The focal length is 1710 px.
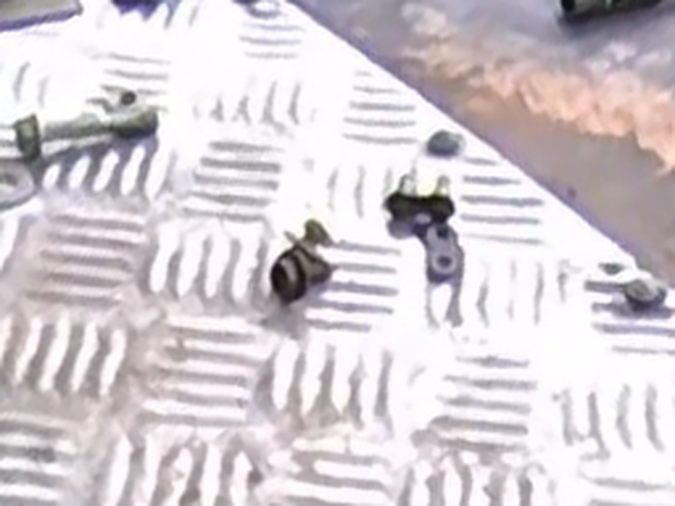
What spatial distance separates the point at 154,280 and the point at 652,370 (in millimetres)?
155

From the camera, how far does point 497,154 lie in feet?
1.890

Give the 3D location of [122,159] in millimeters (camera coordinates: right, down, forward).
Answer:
(-71, -31, 576)

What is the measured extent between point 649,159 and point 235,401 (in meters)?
0.174

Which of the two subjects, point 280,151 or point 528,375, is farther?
point 280,151

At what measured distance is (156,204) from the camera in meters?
0.561

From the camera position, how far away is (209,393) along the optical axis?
0.499 metres

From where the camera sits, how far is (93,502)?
472mm

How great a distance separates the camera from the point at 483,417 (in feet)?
1.629

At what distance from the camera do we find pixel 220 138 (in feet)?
1.916

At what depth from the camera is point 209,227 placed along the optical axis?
1.815 feet

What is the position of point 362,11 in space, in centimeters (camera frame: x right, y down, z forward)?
(0.9, -8.9, 63.5)

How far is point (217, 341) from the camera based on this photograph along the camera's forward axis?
0.516 m

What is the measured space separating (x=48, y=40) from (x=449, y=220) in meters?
0.165

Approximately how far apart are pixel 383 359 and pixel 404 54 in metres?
0.146

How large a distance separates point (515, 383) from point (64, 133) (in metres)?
0.178

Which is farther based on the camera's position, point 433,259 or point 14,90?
point 14,90

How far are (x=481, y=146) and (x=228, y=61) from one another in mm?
100

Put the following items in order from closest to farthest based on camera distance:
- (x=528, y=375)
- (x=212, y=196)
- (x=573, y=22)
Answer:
(x=528, y=375) < (x=212, y=196) < (x=573, y=22)

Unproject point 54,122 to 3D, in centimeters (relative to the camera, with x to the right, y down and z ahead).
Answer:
(-9.3, -4.3, 57.9)

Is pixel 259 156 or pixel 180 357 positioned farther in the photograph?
pixel 259 156

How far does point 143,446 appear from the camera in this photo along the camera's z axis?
1.598ft

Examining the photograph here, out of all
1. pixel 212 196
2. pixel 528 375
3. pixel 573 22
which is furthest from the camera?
pixel 573 22
